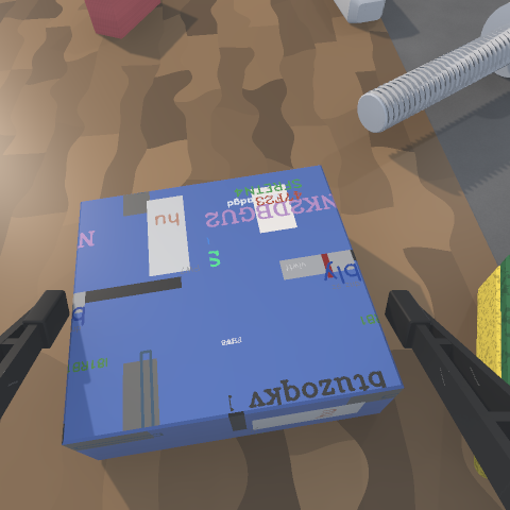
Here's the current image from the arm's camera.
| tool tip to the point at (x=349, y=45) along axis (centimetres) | 18 |
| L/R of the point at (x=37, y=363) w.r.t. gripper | left |
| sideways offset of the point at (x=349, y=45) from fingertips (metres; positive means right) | 0.08 |
